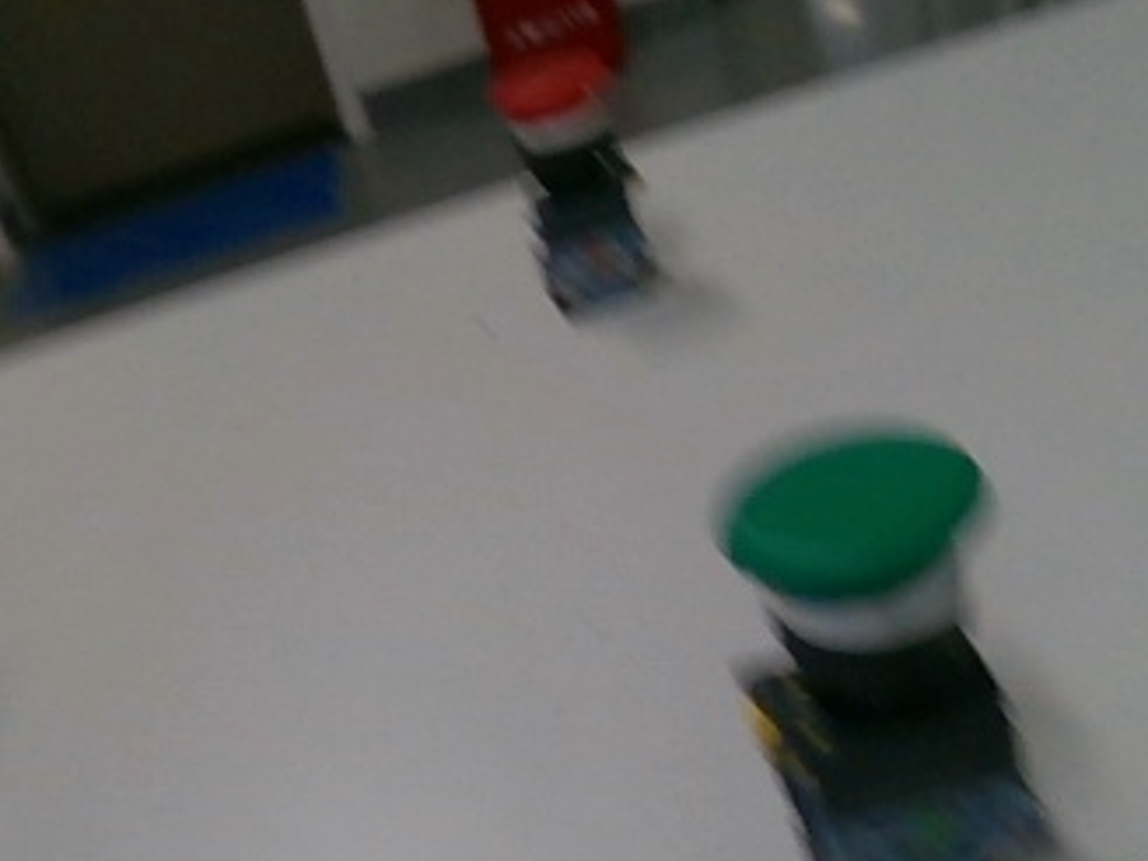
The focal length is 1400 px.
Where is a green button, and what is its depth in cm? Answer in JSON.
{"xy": [845, 523], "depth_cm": 19.9}
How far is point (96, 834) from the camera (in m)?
0.32
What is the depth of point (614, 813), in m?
0.28
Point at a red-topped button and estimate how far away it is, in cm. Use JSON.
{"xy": [554, 85], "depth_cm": 44.4}
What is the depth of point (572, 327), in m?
0.46
